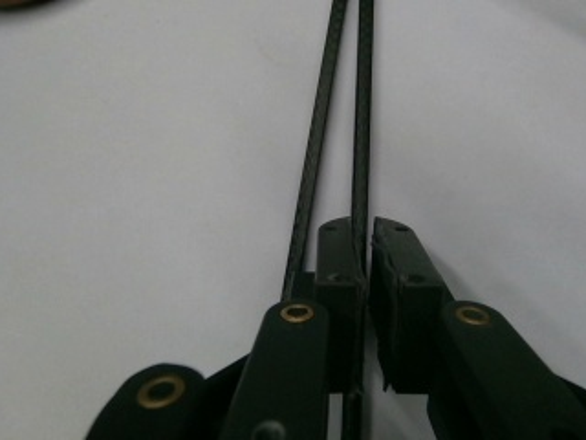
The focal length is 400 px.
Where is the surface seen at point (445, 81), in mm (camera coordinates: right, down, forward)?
(52, -47, 132)

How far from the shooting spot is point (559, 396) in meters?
0.047

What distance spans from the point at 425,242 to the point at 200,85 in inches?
3.80

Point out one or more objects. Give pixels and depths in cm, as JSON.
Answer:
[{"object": "white tabletop", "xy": [118, 184], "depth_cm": 13.5}]

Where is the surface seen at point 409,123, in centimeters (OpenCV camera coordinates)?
(3.8, -3.2, 12.8)

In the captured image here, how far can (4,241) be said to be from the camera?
0.132m

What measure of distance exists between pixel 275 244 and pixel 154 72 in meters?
0.085

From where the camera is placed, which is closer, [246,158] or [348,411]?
[348,411]

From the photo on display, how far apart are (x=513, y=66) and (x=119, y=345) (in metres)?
0.152

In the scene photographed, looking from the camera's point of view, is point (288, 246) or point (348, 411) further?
point (288, 246)

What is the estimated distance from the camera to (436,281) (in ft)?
0.228

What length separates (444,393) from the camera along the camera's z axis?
0.210 feet

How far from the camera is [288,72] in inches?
5.64

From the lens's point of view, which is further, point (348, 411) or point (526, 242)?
point (526, 242)

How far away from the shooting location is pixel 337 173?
12.2 centimetres

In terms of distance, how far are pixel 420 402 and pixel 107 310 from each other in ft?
0.291

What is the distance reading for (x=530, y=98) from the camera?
0.125 m

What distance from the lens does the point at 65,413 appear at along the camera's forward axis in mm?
109
